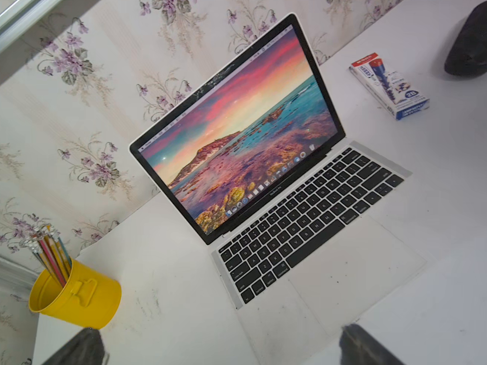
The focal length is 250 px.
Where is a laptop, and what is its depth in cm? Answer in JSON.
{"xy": [249, 156], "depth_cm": 40.1}
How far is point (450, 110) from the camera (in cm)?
37.4
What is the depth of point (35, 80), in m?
0.451
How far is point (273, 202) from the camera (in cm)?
42.4
